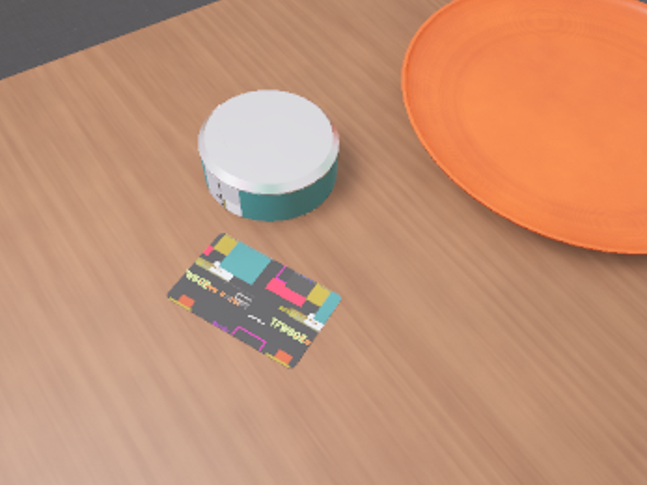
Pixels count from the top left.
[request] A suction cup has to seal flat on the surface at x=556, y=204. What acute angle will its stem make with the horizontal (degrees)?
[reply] 80
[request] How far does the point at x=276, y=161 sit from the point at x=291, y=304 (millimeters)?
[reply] 85
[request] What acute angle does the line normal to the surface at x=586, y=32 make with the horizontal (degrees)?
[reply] 79
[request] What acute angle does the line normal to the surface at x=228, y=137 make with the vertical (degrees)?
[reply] 0
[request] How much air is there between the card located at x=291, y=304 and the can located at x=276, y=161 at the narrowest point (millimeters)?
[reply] 14
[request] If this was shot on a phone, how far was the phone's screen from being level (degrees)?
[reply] 35
